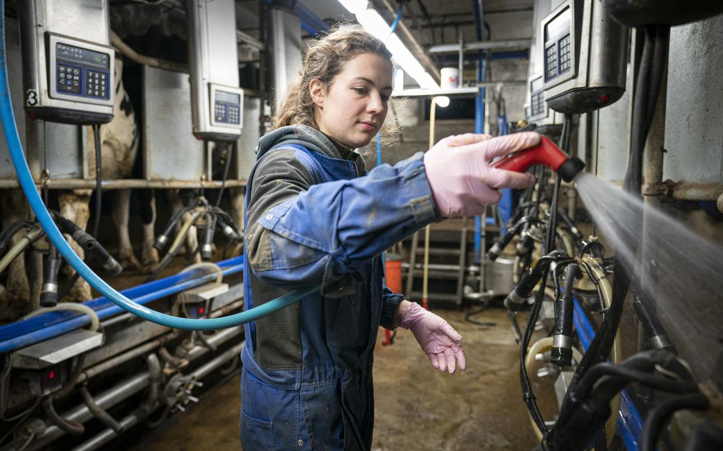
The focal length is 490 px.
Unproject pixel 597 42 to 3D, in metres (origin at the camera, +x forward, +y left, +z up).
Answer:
(1.56, -0.75, 0.58)

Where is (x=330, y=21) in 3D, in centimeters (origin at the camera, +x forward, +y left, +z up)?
(644, 41, 267)

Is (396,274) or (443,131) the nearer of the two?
(396,274)

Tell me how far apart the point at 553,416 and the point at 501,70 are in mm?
7322

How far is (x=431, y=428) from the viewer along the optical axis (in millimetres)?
3172

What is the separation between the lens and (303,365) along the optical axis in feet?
4.09

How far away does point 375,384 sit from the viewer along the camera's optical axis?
3.78m

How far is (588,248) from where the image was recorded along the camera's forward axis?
1.86m

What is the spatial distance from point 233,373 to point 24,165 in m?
2.98

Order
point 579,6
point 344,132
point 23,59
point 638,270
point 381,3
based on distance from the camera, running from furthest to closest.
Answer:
1. point 381,3
2. point 23,59
3. point 579,6
4. point 344,132
5. point 638,270

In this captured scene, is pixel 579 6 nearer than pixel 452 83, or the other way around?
pixel 579 6

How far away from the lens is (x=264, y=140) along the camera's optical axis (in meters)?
1.25

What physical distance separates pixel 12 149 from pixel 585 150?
9.25 ft

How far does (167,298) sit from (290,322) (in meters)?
2.21

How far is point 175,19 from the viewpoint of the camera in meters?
5.32

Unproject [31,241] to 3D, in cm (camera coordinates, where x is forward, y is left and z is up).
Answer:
(234, 157, -8)

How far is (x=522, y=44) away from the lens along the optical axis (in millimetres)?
5817

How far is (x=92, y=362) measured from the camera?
8.48 ft

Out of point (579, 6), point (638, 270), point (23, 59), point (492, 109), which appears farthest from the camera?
point (492, 109)

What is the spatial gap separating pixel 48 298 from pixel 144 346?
0.77 metres

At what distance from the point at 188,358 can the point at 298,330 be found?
231 cm

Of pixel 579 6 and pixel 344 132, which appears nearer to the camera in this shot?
pixel 344 132

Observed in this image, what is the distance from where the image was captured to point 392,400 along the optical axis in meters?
3.52
